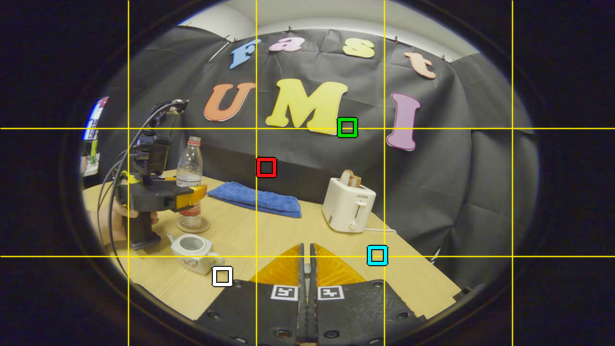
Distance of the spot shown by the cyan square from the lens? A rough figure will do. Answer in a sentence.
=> Relative to the camera, the spot shown by the cyan square sits at a depth of 13 in.
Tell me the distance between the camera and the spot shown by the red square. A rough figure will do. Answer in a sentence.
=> The spot shown by the red square sits 27 in from the camera.
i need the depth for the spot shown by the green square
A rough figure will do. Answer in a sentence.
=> The picture puts the spot shown by the green square at a depth of 25 in.
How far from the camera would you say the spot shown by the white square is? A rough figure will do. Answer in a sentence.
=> Measured from the camera, the spot shown by the white square is 7 in away.
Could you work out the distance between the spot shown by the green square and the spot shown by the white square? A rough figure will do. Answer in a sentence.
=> In the real scene, the spot shown by the green square and the spot shown by the white square are separated by 27 in, point to point.
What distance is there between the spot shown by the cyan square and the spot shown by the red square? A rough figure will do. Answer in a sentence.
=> The distance of the spot shown by the cyan square from the spot shown by the red square is about 23 in.
